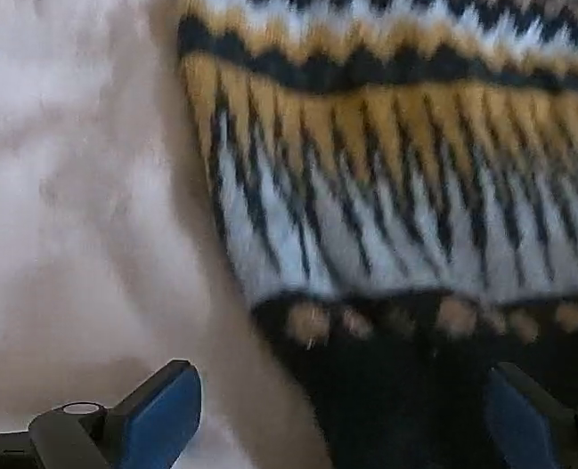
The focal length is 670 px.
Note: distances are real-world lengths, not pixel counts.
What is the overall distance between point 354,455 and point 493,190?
0.321 ft

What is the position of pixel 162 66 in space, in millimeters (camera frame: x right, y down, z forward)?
(-41, -53, 205)

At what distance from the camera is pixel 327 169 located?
0.639 feet

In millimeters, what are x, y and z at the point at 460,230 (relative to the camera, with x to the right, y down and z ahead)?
(51, -1, 193)

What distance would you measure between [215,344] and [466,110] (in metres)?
0.118

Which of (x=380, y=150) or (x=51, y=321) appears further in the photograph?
(x=380, y=150)

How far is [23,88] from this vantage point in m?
0.190

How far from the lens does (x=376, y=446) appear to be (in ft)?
0.496

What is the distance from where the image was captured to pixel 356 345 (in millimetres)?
163

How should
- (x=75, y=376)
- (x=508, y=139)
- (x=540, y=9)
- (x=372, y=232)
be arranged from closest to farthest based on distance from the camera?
(x=75, y=376), (x=372, y=232), (x=508, y=139), (x=540, y=9)

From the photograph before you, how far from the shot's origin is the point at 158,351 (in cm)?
15.9

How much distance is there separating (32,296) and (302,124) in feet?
0.316

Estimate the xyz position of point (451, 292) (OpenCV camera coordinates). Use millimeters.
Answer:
(45, 16, 180)

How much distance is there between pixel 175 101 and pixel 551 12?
0.576 feet

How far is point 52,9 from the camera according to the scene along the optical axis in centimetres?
21.1

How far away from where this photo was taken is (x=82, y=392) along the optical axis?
0.150m

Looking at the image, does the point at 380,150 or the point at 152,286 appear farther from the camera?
the point at 380,150

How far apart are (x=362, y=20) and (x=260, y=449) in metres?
0.159

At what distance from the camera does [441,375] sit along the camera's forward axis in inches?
6.44

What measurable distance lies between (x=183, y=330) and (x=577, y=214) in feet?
0.432

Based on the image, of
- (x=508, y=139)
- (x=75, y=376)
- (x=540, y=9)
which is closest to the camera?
(x=75, y=376)

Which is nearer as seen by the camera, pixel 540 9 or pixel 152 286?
pixel 152 286

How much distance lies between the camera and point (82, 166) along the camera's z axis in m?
0.180
